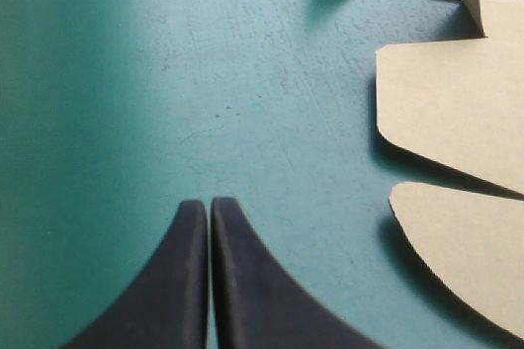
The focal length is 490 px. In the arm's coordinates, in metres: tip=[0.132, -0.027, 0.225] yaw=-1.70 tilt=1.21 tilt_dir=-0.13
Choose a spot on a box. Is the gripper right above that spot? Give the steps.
Box: pixel (455, 121)
Spot straight below the gripper: below the image
Gap right in the image ≈ 0.201 m
Gap up in the image ≈ 0.213 m
Image right, in the arm's axes = (cos(yaw), sin(yaw)) = (cos(-1.70), sin(-1.70)) = (-0.129, -0.992)
Image up, in the arm's axes = (-sin(yaw), cos(yaw)) = (0.992, -0.129)
Move = gap right × image right + gap up × image up = 0.201 × (-0.129, -0.992) + 0.213 × (0.992, -0.129) = (0.185, -0.227) m
Goal = tip + move = (0.132, -0.027) + (0.185, -0.227) = (0.317, -0.254) m
Length of the move = √(0.185² + (-0.227)²) = 0.293 m
Lined up (within 0.02 m)? 0.293 ≥ 0.02, so no
